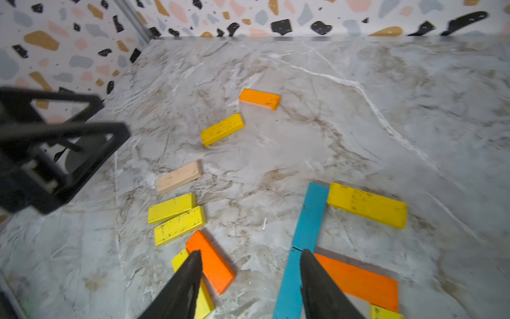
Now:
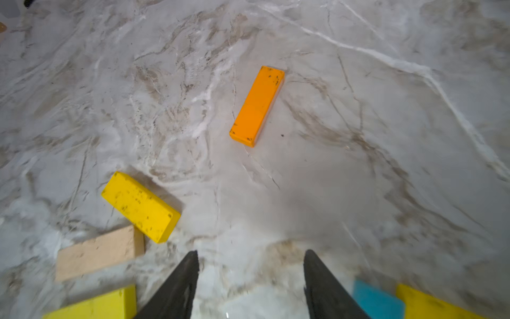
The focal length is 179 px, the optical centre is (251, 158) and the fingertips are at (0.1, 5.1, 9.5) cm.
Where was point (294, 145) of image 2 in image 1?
[282, 124]
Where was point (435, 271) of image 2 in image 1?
[350, 179]
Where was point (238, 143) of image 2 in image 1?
[252, 125]
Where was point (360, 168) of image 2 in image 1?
[317, 134]
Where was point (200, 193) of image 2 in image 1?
[231, 150]
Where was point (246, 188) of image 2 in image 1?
[256, 147]
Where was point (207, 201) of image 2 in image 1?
[234, 154]
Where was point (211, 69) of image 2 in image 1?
[239, 89]
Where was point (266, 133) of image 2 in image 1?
[268, 119]
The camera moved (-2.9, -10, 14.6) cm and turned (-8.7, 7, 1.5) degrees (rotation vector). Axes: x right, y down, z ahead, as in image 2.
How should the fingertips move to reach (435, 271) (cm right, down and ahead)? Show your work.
Match in image 1: (350, 179)
Lens distortion: small
With the camera's turn undone = (350, 179) rotated by (8.7, -7, -1.5) degrees = (323, 149)
Parallax in y = 149 - 271 = -122 px
Pixels from centre = 149 - 158 = -9 px
Depth = (focal length × move down - pixels from centre × move ahead) / parallax = (179 × (-10) - (-9) × 14.6) / (-122) = (-1790 - (-131.4)) / (-122) = -1658.6 / (-122) = 13.6 cm
Right of the camera ≈ 14.1 cm
Down from the camera ≈ 8.1 cm
From the fingertips = (right, down, depth) - fingertips = (14.1, 8.1, 13.6) - (0.1, 5.1, 9.5) = (14.0, 3.0, 4.1) cm
Between the fingers? no
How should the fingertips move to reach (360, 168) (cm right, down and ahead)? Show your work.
Match in image 1: (317, 134)
Lens distortion: small
With the camera's turn undone = (317, 134) rotated by (8.7, -7, -1.5) degrees = (294, 105)
Parallax in x = 294 - 360 = -66 px
Pixels from centre = 294 - 251 = 43 px
Depth = (focal length × move right - pixels from centre × move ahead) / parallax = (179 × (-2.9) - 43 × 14.6) / (-66) = (-519.1 - 627.8) / (-66) = -1146.9 / (-66) = 17.4 cm
Right of the camera = (x - centre x) × depth / focal length = (360 - 251) × 17.4 / 179 = 10.6 cm
Down from the camera = (y - centre y) × depth / focal length = (168 - 158) × 17.4 / 179 = 1.0 cm
From the fingertips = (right, down, depth) - fingertips = (10.6, 1.0, 17.4) - (0.1, 5.1, 9.5) = (10.5, -4.1, 7.9) cm
Between the fingers? no
